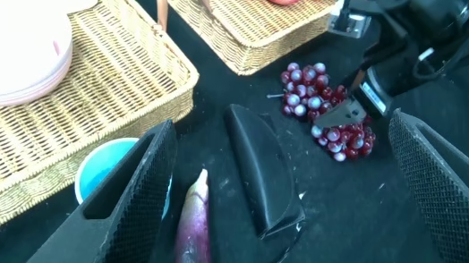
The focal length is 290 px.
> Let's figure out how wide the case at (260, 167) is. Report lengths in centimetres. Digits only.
6.6
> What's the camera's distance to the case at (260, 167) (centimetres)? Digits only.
36.1
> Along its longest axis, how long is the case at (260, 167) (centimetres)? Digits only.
16.5
